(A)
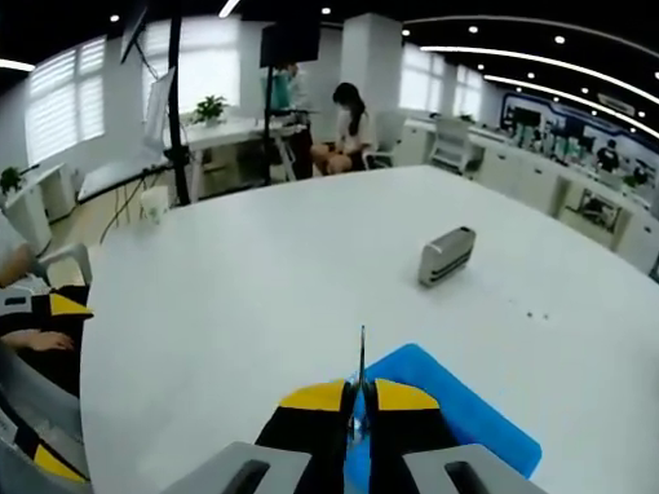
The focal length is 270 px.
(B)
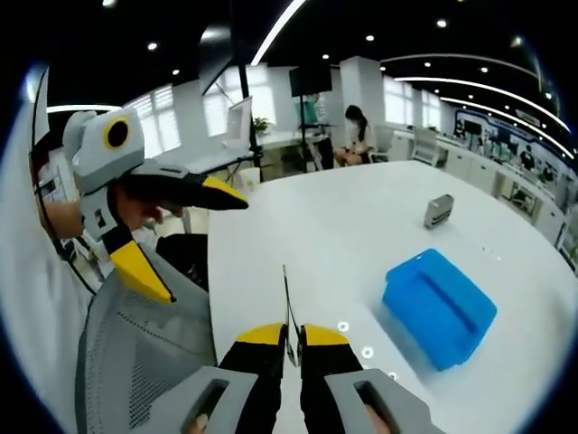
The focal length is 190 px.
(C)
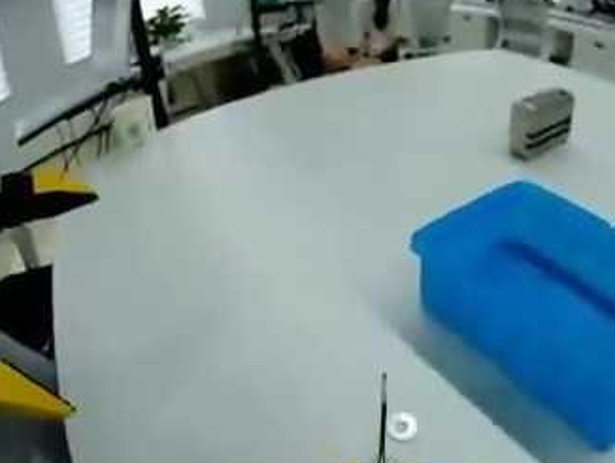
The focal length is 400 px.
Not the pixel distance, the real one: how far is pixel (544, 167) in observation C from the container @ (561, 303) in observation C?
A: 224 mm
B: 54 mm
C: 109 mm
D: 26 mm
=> A
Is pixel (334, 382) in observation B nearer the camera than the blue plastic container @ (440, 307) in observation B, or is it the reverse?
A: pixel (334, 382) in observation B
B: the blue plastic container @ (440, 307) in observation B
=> A
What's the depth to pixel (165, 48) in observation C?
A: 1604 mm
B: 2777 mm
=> B
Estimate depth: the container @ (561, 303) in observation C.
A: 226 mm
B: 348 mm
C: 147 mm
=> A
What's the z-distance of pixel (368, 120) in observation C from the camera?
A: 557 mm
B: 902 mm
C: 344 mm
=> A
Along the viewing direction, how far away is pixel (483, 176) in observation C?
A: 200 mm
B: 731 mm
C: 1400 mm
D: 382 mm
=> D
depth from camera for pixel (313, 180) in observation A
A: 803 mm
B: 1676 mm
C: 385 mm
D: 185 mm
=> A
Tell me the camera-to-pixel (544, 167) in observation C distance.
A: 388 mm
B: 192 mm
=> A
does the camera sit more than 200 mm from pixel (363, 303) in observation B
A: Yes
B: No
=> A
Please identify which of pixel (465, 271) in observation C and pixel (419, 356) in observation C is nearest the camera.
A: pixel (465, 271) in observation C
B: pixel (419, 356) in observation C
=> B
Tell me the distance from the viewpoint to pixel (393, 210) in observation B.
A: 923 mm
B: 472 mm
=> B
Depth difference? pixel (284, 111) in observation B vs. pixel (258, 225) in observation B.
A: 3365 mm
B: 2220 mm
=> A
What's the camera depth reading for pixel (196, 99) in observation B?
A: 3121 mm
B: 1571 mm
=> A
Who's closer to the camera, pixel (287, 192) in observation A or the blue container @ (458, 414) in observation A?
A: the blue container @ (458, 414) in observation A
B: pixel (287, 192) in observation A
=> A
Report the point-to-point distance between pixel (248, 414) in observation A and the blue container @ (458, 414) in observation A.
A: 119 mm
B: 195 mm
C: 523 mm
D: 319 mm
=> B
